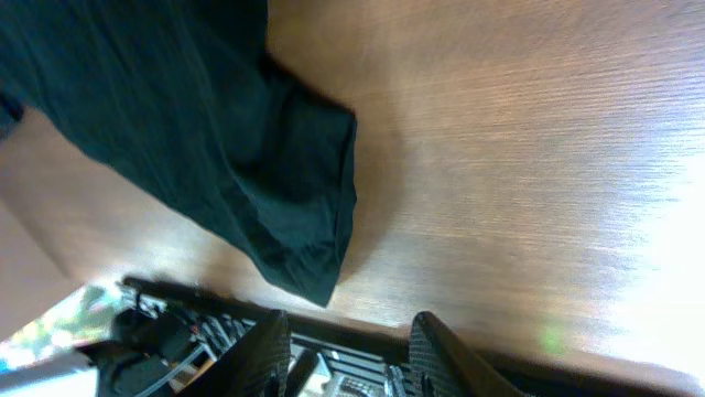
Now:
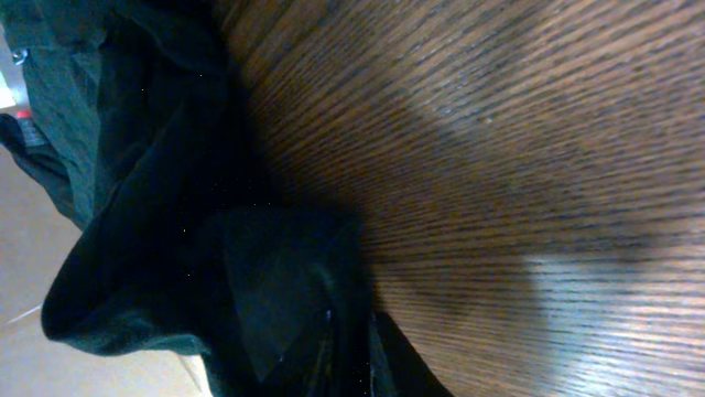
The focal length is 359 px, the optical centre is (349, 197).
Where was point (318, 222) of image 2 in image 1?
[289, 86]
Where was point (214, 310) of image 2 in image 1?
[236, 121]
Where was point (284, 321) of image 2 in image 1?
[272, 128]
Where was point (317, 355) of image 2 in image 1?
on the gripper
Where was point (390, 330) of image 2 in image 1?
on the gripper
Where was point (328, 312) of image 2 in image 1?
on the gripper
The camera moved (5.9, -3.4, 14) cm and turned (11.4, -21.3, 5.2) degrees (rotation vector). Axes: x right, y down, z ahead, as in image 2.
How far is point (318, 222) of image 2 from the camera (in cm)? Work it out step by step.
In image 1: (289, 86)
Lens distortion: small
Without the rotation = (289, 86) rotated by (-11.4, 21.3, -5.2) degrees = (418, 161)
Shift in x = 418 − 318 = 100 px
Pixels from centre = 418 − 349 = 69 px
Depth = (focal length × move right − pixels from centre × move ahead) / shift = (359 × 5.9 − 69 × 14) / 100 = (2118.1 − 966) / 100 = 1152.1 / 100 = 11.5 cm
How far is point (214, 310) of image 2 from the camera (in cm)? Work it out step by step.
In image 1: (236, 121)
Lens distortion: small
Without the rotation = (236, 121) rotated by (-11.4, 21.3, -5.2) degrees = (371, 200)
Shift in x = 371 − 214 = 157 px
Pixels from centre = 371 − 349 = 22 px
Depth = (focal length × move right − pixels from centre × move ahead) / shift = (359 × 5.9 − 22 × 14) / 157 = (2118.1 − 308) / 157 = 1810.1 / 157 = 11.5 cm
